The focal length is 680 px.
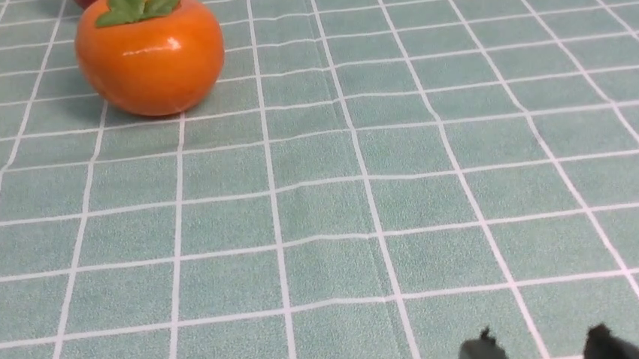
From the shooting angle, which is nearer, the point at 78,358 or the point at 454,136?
the point at 78,358

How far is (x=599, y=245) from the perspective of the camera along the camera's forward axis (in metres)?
0.313

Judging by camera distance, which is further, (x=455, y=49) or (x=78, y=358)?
(x=455, y=49)

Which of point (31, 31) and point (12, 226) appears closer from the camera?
point (12, 226)

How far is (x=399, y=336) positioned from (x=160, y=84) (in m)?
0.195

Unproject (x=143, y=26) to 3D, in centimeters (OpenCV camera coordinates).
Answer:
(-9.6, -8.3, 37.3)

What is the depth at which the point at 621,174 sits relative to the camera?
348 mm

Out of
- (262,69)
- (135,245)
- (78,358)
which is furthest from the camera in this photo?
(262,69)

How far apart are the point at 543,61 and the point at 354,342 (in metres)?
0.239

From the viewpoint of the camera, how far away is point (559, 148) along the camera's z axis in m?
0.367

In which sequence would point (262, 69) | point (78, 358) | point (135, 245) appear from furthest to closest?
1. point (262, 69)
2. point (135, 245)
3. point (78, 358)

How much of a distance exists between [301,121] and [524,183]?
0.423 feet

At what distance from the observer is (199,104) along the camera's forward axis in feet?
1.372

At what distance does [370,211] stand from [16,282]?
0.173 metres

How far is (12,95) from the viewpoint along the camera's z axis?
1.442ft

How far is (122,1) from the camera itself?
391 millimetres

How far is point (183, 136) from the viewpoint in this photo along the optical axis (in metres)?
0.394

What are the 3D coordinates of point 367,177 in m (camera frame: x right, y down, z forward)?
(0.025, -0.001, 0.358)

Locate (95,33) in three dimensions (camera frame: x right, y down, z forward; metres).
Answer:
(-0.124, -0.081, 0.376)

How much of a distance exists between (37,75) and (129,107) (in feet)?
0.360

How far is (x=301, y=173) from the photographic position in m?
0.363

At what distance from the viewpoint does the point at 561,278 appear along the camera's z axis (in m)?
0.300

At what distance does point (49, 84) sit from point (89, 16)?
0.083 m
